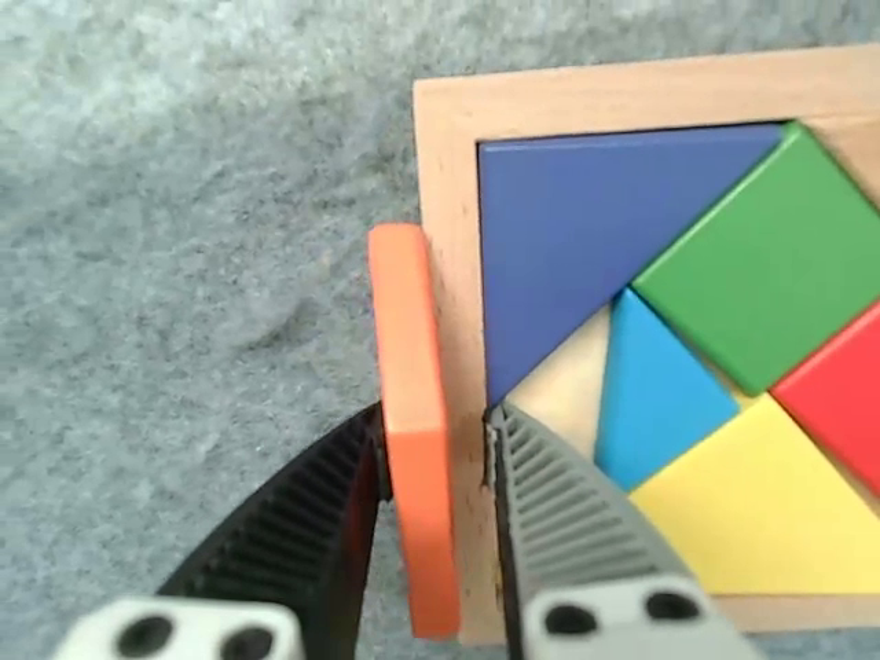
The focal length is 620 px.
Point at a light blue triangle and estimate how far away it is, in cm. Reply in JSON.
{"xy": [660, 392], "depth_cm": 11.4}
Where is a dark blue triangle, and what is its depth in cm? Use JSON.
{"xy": [578, 222], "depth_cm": 10.6}
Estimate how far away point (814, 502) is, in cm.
12.2
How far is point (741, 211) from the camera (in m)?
0.102
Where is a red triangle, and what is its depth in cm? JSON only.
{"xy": [839, 399], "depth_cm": 11.3}
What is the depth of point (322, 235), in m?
0.113
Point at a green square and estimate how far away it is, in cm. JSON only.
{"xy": [756, 263], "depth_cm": 10.5}
